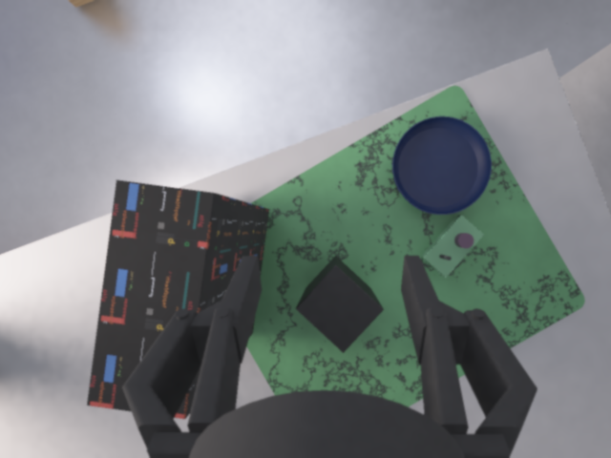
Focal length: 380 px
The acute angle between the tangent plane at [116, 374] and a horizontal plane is 0 deg.
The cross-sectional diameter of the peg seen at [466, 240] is 1.6cm.
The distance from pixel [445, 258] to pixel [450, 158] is 11.5cm.
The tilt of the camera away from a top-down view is 5 deg.
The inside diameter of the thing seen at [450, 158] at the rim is 10.5cm.
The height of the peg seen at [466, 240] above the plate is 1.4cm.
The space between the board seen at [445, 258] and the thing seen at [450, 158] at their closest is 0.5cm.
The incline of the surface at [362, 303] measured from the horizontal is 0 deg.
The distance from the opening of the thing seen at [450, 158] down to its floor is 1.6cm.
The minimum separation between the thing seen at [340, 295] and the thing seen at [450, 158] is 9.7cm.
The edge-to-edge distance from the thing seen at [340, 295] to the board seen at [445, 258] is 6.6cm.
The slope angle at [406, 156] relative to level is 1 deg.
